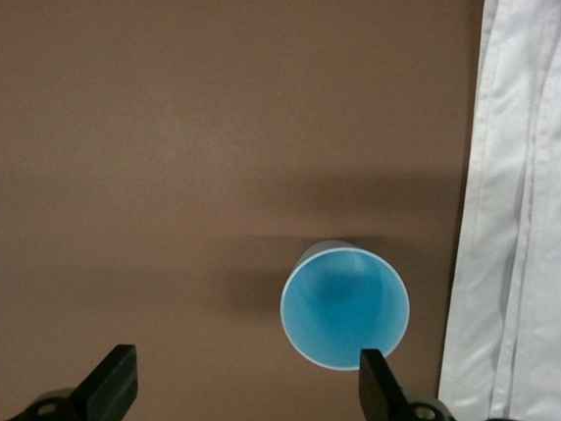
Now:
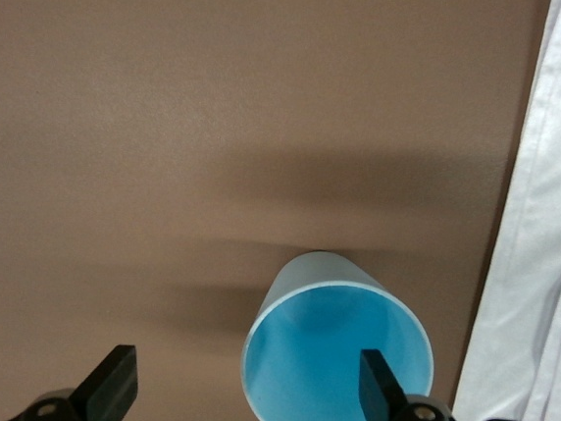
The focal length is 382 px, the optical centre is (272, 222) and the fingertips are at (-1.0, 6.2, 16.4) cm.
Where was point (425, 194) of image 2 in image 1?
[405, 192]
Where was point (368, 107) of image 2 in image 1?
[357, 132]
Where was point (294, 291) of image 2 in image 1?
[312, 258]
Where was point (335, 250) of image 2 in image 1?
[342, 238]
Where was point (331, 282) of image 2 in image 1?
[341, 248]
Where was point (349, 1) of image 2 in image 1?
[338, 59]
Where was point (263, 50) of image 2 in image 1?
[278, 98]
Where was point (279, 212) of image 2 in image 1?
[297, 213]
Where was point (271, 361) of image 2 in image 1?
[299, 315]
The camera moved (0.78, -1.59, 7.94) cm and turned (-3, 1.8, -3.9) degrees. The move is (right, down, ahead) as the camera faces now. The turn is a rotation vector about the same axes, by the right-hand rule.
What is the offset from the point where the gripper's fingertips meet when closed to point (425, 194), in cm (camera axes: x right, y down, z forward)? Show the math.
Match in image 1: (405, 192)
Lens distortion: small
With the camera's turn undone = (405, 192) rotated by (3, -1.8, 3.9) degrees = (395, 181)
Disparity in x = 395 - 425 = -30 px
Pixels from centre = 395 - 272 = 123 px
Depth = (focal length · move right - pixels from centre · move ahead) / disparity = (382 · 0.78 - 123 · 7.94) / (-30) = (297.96 - 976.62) / (-30) = -678.66 / (-30) = 22.6 cm
Right of the camera = (x - centre x) · depth / focal length = (425 - 272) · 22.6 / 382 = 9.1 cm
Down from the camera = (y - centre y) · depth / focal length = (194 - 222) · 22.6 / 382 = -1.7 cm
Offset = (right, down, depth) - fingertips = (9.1, -1.7, 22.6) - (-1.0, 6.2, 16.4) = (10.1, -7.9, 6.2) cm
Between the fingers? no
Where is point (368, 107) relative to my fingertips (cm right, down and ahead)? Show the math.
Match in image 1: (357, 132)
Lens distortion: small
With the camera's turn undone = (357, 132) rotated by (3, -1.8, 3.9) degrees = (352, 117)
Disparity in x = 352 - 368 = -16 px
Pixels from centre = 352 - 272 = 80 px
Depth = (focal length · move right - pixels from centre · move ahead) / disparity = (382 · 0.78 - 80 · 7.94) / (-16) = (297.96 - 635.2) / (-16) = -337.24 / (-16) = 21.1 cm
Right of the camera = (x - centre x) · depth / focal length = (368 - 272) · 21.1 / 382 = 5.3 cm
Down from the camera = (y - centre y) · depth / focal length = (107 - 222) · 21.1 / 382 = -6.4 cm
Offset = (right, down, depth) - fingertips = (5.3, -6.4, 21.1) - (-1.0, 6.2, 16.4) = (6.3, -12.6, 4.7) cm
Between the fingers? no
